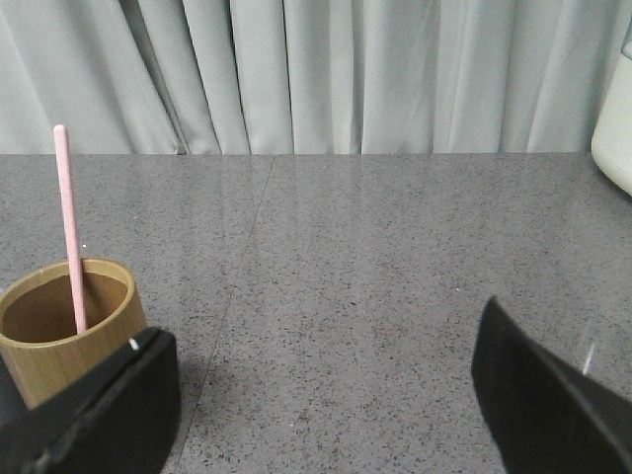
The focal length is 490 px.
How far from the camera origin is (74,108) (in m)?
0.77

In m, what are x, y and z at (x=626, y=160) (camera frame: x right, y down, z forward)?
(0.382, -0.079, 0.598)

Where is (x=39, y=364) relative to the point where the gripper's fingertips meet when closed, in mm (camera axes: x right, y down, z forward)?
(-151, 44, 150)

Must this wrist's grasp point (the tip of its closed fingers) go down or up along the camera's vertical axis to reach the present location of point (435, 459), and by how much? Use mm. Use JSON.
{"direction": "down", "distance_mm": 129}

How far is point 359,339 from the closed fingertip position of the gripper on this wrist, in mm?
329

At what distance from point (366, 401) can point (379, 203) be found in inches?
12.38

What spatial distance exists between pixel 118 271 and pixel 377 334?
232 mm

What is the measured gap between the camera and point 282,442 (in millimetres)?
351

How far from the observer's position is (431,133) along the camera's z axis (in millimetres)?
765

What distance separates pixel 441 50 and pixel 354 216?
0.28 meters

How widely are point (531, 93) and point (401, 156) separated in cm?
20.6

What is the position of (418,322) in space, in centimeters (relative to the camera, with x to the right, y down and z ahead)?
(9.8, 9.0, 45.1)

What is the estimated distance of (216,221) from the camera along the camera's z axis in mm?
615

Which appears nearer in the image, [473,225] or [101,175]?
[473,225]

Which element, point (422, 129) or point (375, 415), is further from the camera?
point (422, 129)

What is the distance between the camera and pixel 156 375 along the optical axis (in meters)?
0.10

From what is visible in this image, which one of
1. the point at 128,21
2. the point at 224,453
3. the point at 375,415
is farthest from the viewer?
the point at 128,21

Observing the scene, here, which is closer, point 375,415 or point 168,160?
point 375,415

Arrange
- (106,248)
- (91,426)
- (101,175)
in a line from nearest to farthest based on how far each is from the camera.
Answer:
1. (91,426)
2. (106,248)
3. (101,175)

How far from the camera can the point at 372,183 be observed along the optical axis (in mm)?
692

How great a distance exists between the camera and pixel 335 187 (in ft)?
2.25

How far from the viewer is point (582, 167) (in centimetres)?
71.5

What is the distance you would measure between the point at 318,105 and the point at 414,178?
186 mm

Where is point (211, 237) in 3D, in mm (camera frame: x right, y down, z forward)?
(-122, 14, 585)

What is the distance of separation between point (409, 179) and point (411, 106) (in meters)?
0.12

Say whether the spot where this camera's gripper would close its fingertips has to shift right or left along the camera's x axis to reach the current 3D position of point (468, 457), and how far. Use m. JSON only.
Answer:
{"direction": "right", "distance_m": 0.104}

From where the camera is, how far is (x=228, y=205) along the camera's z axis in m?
0.65
